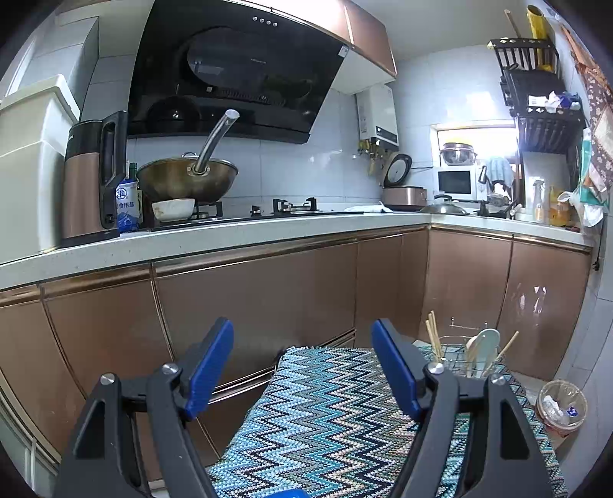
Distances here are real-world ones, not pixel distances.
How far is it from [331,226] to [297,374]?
1.273ft

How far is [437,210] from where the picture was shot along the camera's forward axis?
1078mm

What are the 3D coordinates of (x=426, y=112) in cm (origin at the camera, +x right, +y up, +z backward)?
(95.8, 113.7, -139.1)

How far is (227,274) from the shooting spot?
0.471 m

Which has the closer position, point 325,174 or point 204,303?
point 204,303

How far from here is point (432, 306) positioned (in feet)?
3.650

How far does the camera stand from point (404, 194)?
1.433 meters

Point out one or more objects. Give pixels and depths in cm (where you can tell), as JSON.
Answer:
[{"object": "kettle", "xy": [89, 180]}, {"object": "wok", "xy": [187, 178], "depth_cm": 53.2}]

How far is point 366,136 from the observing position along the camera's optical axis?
4.658 feet

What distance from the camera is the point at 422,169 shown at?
1.541m

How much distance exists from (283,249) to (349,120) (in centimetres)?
131.4

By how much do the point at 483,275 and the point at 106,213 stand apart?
1358 mm

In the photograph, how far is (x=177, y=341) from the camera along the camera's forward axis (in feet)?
1.376

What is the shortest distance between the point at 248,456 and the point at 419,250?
3.445 ft

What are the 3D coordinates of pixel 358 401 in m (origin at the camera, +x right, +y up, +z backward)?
(0.111, -0.289, -0.401)

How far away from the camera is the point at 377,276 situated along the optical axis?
821mm

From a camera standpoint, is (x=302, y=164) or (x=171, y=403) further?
(x=302, y=164)

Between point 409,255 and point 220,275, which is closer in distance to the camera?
point 220,275
